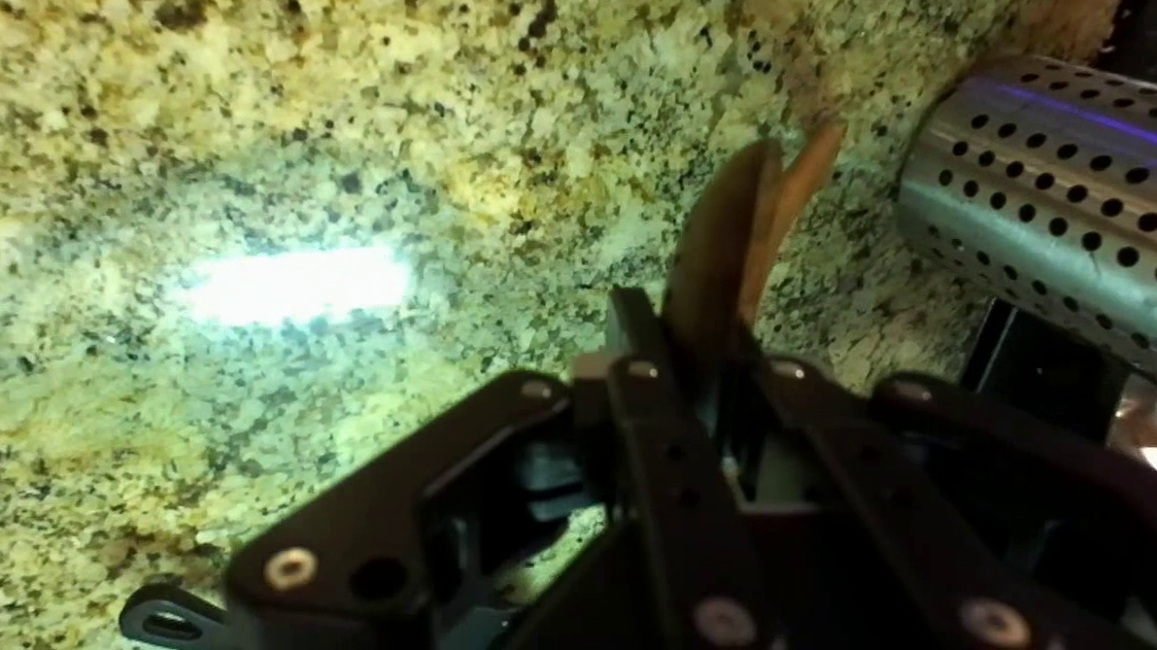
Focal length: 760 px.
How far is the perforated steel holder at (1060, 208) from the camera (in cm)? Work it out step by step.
Physical span ≈ 11.6 cm
Opposite edges: (1039, 314), (1096, 70)
Apparent span = √((1096 - 1039)² + (314 - 70)²) = 251 px
Distance from the camera = focal length × physical span / apparent span = 760 × 11.6 / 251 = 35.1 cm
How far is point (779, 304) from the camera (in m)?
0.418
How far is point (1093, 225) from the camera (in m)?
0.316
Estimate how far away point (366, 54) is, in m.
0.274
